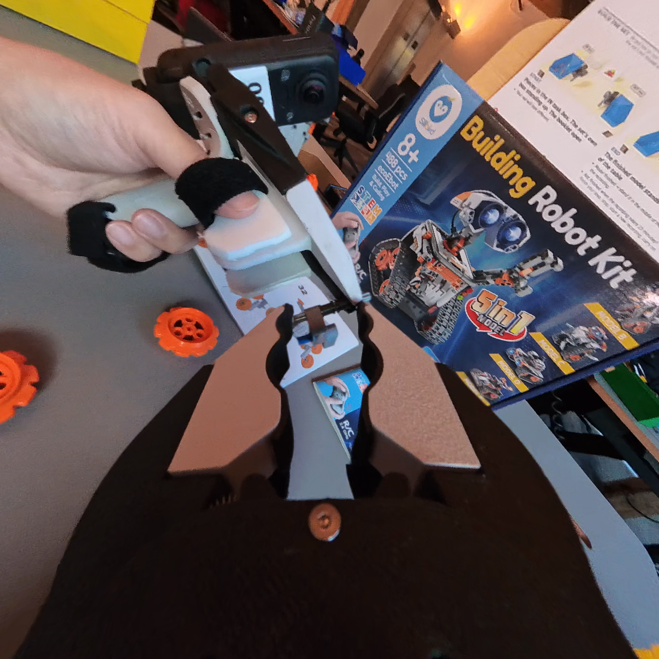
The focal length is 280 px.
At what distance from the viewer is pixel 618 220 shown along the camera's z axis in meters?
0.31

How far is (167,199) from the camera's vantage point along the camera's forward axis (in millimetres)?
149

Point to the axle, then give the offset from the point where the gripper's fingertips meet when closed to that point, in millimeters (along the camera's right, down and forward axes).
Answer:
(337,305), offset (6, 1, -6)

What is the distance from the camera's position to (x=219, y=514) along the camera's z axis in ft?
0.17

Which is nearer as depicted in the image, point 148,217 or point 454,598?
point 454,598

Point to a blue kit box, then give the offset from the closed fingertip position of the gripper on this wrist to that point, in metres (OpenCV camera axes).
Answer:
(499,249), offset (0.169, -0.065, 0.118)

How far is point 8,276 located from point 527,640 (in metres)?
0.25

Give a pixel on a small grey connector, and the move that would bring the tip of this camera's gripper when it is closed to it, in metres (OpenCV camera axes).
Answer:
[315,321], offset (-0.005, 0.009, -0.012)

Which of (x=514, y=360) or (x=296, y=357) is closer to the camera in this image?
(x=296, y=357)

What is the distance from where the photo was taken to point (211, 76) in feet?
0.44

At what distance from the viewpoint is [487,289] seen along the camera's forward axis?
0.28 m

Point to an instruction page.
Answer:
[321,349]

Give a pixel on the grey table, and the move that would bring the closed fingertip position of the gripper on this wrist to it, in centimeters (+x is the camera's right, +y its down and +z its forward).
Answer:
(89, 356), offset (-13.6, 2.9, 0.5)

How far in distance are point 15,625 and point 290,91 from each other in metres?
0.29

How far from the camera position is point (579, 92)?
0.32 m

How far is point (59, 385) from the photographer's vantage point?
0.473 ft

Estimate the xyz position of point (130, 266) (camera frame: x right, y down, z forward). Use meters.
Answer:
(-0.116, -0.037, 0.161)

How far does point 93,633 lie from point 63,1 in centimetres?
53.5

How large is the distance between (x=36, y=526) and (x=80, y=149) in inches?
6.35

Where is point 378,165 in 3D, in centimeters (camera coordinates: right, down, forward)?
(5.9, -19.7, 33.2)

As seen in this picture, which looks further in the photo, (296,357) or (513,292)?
(513,292)

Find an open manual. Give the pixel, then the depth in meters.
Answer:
(588, 89), 0.315 meters

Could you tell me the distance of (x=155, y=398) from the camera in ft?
0.55
